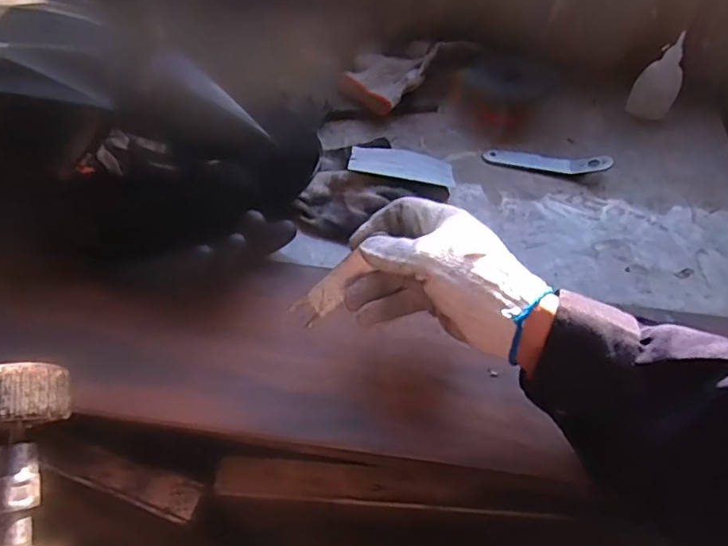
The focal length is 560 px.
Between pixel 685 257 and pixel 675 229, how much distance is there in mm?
35

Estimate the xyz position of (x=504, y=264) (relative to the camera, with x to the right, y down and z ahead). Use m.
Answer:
(0.085, -0.005, 0.340)

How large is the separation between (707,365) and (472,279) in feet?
0.423

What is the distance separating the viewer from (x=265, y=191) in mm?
496

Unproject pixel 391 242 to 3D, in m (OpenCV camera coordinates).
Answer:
(0.018, -0.020, 0.376)

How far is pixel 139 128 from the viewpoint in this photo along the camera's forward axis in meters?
0.437

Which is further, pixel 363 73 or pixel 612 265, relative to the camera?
pixel 363 73

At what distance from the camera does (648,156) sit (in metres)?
0.582

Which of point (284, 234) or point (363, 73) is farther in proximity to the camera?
point (363, 73)

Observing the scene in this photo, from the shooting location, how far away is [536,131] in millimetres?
596

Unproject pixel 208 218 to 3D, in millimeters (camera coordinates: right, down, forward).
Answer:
(-134, -47, 484)

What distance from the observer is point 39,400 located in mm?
246

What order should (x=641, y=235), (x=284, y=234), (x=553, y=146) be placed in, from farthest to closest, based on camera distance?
(x=553, y=146)
(x=641, y=235)
(x=284, y=234)

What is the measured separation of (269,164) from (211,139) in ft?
0.179

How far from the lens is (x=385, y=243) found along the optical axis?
1.245 feet

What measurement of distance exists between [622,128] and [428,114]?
0.701 ft

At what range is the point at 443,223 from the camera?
361 millimetres

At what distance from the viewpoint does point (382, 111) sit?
598 millimetres

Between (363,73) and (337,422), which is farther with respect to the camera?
(363,73)

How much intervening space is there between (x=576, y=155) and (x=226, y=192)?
351 millimetres

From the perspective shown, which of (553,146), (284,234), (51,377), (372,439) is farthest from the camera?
(553,146)

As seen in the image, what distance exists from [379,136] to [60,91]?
30.0 centimetres

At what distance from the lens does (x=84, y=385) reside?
409 mm
